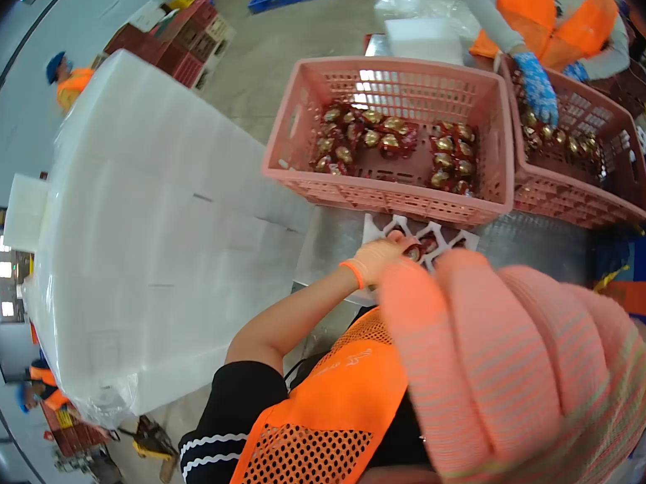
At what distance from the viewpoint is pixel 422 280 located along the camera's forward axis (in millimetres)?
412

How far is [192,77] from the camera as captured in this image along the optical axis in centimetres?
186.8

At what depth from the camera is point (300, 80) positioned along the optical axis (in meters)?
0.499

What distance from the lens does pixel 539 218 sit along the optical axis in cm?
49.8

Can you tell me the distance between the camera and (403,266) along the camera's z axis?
43.7cm

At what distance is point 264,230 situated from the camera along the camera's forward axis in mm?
902

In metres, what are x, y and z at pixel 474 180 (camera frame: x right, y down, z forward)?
(0.370, -0.153, 0.537)

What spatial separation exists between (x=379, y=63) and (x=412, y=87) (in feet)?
1.158

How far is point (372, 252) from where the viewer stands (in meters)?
0.467

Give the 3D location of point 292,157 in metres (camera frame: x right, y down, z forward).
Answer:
(-0.068, -0.191, 0.556)

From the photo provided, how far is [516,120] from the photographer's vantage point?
34.1 cm

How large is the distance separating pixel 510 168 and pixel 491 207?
0.258 ft

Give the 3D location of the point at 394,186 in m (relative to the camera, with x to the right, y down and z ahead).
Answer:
(0.129, -0.100, 0.446)

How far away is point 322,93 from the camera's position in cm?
59.7

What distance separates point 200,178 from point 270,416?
1.810ft
